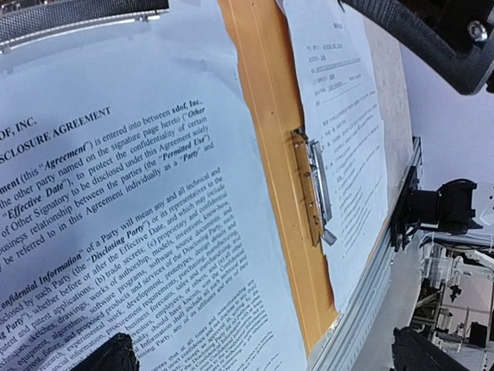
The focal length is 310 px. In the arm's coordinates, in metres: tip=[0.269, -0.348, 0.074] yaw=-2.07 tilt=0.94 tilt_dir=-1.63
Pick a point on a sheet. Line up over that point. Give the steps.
Sheet: pixel (138, 252)
Going straight down, the gripper lands at: (166, 305)
Offset right in the image ~ -0.010 m
Offset up in the image ~ 0.027 m
Image right, in the arm's axes = (cos(yaw), sin(yaw)) = (cos(-2.07), sin(-2.07)) = (-0.479, -0.878)
Image up, in the arm's axes = (-sin(yaw), cos(yaw)) = (0.878, -0.479)
Move = offset right * image right + offset up * image up = -0.010 * (-0.479, -0.878) + 0.027 * (0.878, -0.479) = (0.028, -0.004) m
New position = tip + move = (0.269, -0.348) + (0.028, -0.004) = (0.297, -0.352) m
Length of the move = sqrt(0.028**2 + (-0.004)**2) = 0.028 m
Lined up already (within 0.02 m)? 0.028 >= 0.02, so no
